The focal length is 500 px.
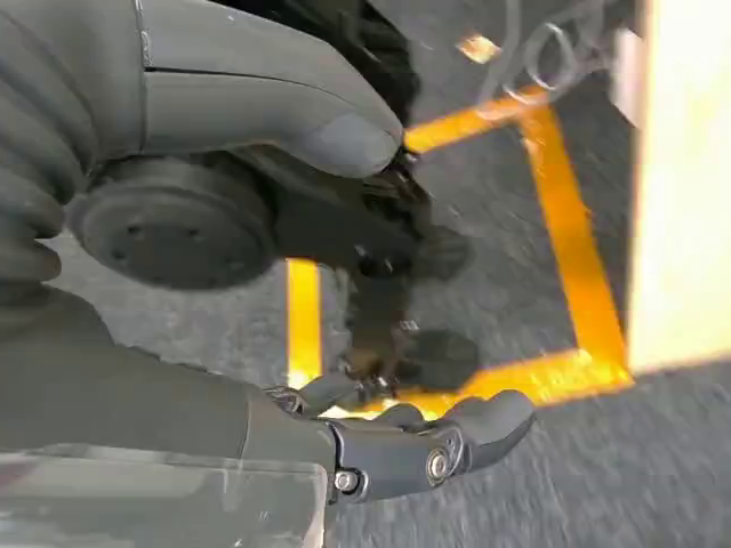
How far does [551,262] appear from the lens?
0.759 meters

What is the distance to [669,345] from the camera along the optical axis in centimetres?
57.6

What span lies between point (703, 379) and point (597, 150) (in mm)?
408

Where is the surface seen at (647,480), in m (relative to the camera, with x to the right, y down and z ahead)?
(0.345, 0.253, 0.577)

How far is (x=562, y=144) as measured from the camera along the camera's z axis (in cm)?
84.2

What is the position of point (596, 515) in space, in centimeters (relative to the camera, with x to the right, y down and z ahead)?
(28.8, 30.1, 58.9)

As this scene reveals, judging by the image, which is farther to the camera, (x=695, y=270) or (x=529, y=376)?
(x=529, y=376)

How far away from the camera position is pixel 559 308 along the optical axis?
2.366 feet

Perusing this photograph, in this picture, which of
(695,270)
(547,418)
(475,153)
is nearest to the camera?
(695,270)

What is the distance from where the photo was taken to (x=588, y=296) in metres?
0.710

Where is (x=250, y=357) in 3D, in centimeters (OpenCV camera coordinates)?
(-20.6, 15.2, 91.2)

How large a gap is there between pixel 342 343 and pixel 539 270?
350 millimetres

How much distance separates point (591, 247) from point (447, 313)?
9.70 inches

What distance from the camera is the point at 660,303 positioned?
48.8cm

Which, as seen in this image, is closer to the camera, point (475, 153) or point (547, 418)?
point (547, 418)

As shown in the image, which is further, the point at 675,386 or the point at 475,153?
the point at 475,153

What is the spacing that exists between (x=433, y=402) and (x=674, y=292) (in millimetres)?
381

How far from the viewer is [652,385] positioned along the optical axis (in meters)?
0.620

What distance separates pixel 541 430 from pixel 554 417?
2.5 cm

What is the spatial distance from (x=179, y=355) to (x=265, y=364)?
20.3 centimetres

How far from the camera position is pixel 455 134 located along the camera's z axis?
0.949m

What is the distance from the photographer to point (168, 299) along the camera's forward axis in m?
1.066

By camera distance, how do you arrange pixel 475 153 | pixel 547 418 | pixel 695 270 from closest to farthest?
1. pixel 695 270
2. pixel 547 418
3. pixel 475 153
